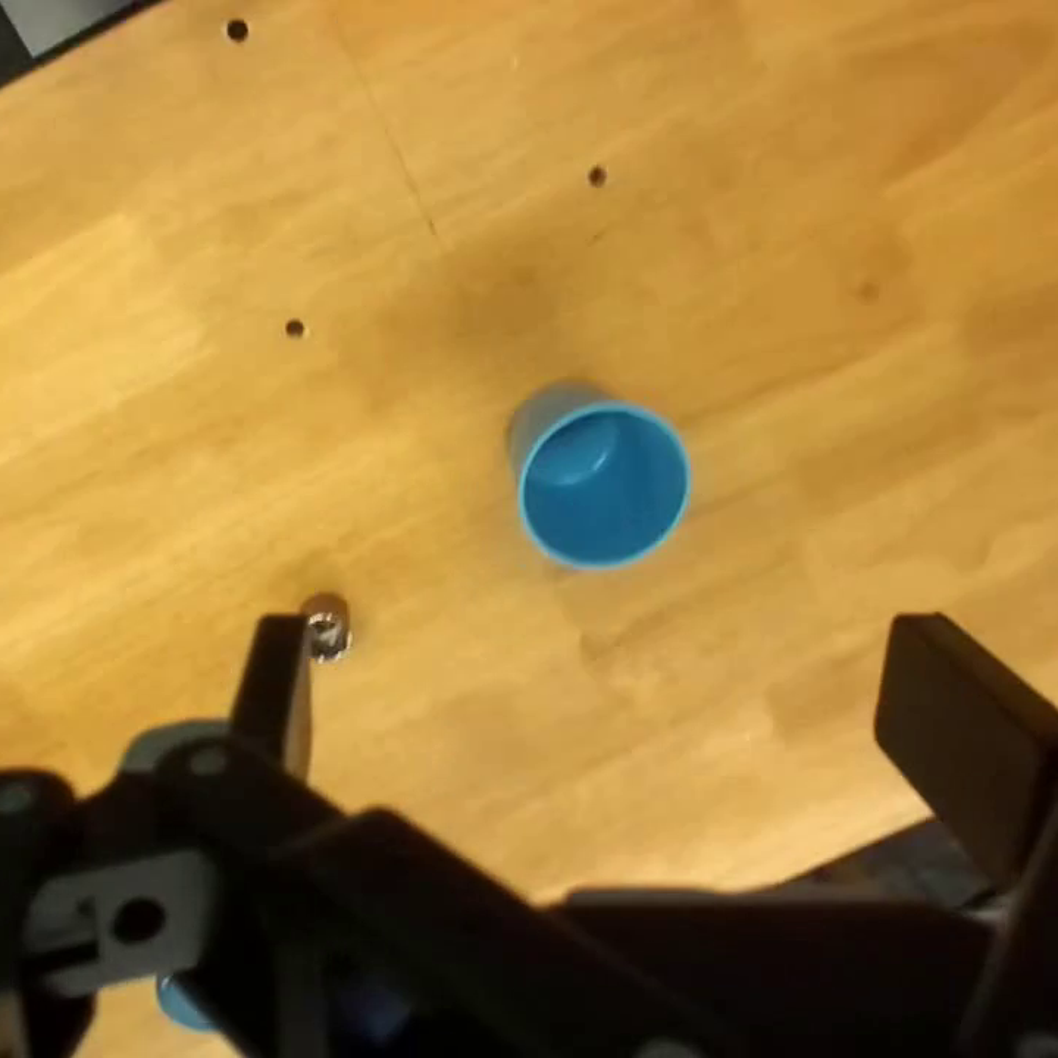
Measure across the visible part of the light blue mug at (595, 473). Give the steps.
Physical span ≈ 8.7 cm
Opposite edges: (516, 489), (688, 455)
Apparent span = √((688 - 516)² + (489 - 455)²) = 175 px
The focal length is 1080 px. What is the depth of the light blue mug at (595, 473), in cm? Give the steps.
Depth = focal length × physical span / apparent span = 1080 × 8.7 / 175 = 53.7 cm
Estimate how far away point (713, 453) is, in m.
0.562
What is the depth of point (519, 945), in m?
0.080
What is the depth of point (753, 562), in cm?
58.8
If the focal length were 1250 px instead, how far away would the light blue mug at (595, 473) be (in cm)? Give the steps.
Depth = focal length × physical span / apparent span = 1250 × 8.7 / 175 = 62.1 cm
